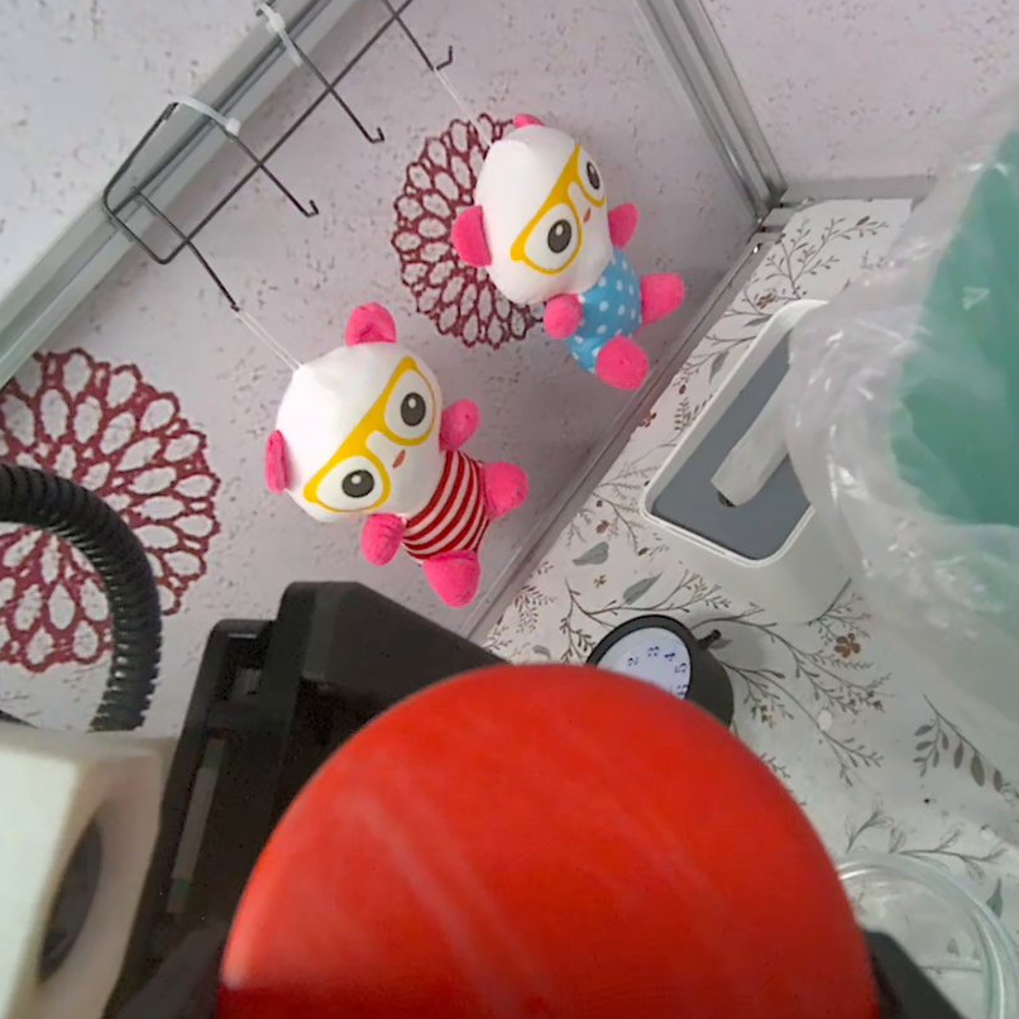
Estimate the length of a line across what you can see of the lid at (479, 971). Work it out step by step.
Physical span ≈ 5.6 cm
Edge pixels: (224, 971), (869, 971)
Span in pixels = 869 - 224 = 645 px
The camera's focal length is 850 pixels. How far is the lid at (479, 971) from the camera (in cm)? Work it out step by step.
Distance from the camera = focal length × physical span / span in pixels = 850 × 5.6 / 645 = 7.4 cm
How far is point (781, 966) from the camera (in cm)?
7.3
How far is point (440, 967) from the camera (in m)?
0.072
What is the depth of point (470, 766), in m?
0.078
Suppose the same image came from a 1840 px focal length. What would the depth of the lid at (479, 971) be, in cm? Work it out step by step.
Distance from the camera = focal length × physical span / span in pixels = 1840 × 5.6 / 645 = 16.0 cm
